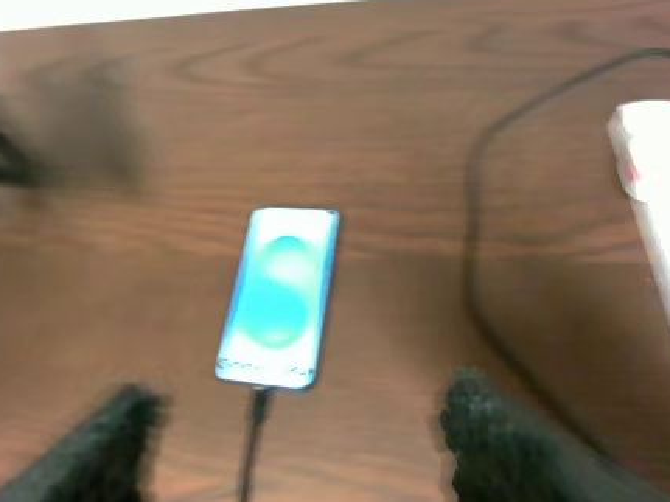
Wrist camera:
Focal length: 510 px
- The phone at column 282, row 296 is further than point column 92, row 456 by how much in inches?
- About 13.6in.
- Point column 356, row 90 is further than point column 422, row 369 by how much in inches?
- About 5.8in.
- Point column 361, row 126 is further than point column 370, row 268 by how much in inches?
- About 3.1in.
